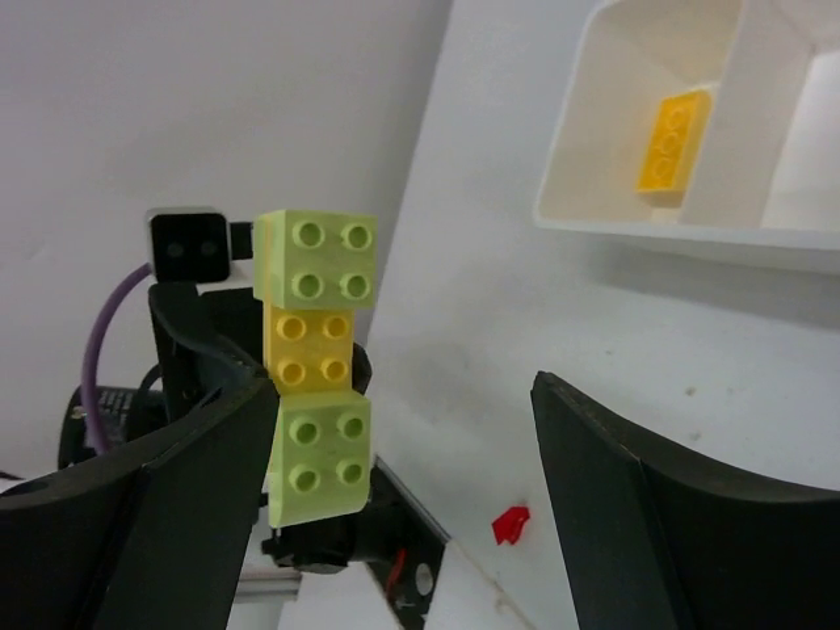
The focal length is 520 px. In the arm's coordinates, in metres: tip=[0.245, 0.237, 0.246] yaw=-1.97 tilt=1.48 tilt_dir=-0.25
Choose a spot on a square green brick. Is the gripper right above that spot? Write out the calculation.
Square green brick: at (313, 256)
Going straight down, the gripper lands at: (817, 471)
Offset right in the picture ≈ -0.014 m
Offset up in the picture ≈ 0.045 m
Picture right, in the arm's axes = (cos(yaw), sin(yaw)) = (cos(-1.97), sin(-1.97)) = (-0.389, -0.921)
Picture up, in the arm's axes = (-sin(yaw), cos(yaw)) = (0.921, -0.389)
Move = offset right × picture right + offset up × picture up = -0.014 × (-0.389, -0.921) + 0.045 × (0.921, -0.389) = (0.047, -0.005) m
Goal = tip + move = (0.245, 0.237) + (0.047, -0.005) = (0.292, 0.232) m
Length of the move = √(0.047² + (-0.005)²) = 0.047 m
Lined up (within 0.02 m)? 0.047 ≥ 0.02, so no
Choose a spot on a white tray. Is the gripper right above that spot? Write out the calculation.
White tray: at (763, 196)
Going straight down, the gripper lands at: (817, 471)
Offset right in the picture ≈ 0.033 m, after correcting for the viewing angle (in raw pixels, the point is left of the landing spot)
Offset up in the picture ≈ 0.142 m
Picture right, in the arm's axes = (cos(yaw), sin(yaw)) = (cos(-1.97), sin(-1.97)) = (-0.389, -0.921)
Picture up, in the arm's axes = (-sin(yaw), cos(yaw)) = (0.921, -0.389)
Move = offset right × picture right + offset up × picture up = 0.033 × (-0.389, -0.921) + 0.142 × (0.921, -0.389) = (0.118, -0.086) m
Goal = tip + move = (0.245, 0.237) + (0.118, -0.086) = (0.363, 0.151) m
Length of the move = √(0.118² + (-0.086)²) = 0.146 m
Lined up (within 0.02 m)? 0.146 ≥ 0.02, so no
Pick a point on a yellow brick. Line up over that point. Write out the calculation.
Yellow brick: at (680, 121)
Going straight down, the gripper lands at: (817, 471)
Offset right in the picture ≈ 0.015 m, after correcting for the viewing angle (in raw pixels, the point is left of the landing spot)
Offset up in the picture ≈ 0.211 m
Picture right, in the arm's axes = (cos(yaw), sin(yaw)) = (cos(-1.97), sin(-1.97)) = (-0.389, -0.921)
Picture up, in the arm's axes = (-sin(yaw), cos(yaw)) = (0.921, -0.389)
Move = offset right × picture right + offset up × picture up = 0.015 × (-0.389, -0.921) + 0.211 × (0.921, -0.389) = (0.188, -0.096) m
Goal = tip + move = (0.245, 0.237) + (0.188, -0.096) = (0.433, 0.141) m
Length of the move = √(0.188² + (-0.096)²) = 0.211 m
Lined up before moving (within 0.02 m)? 0.211 ≥ 0.02, so no
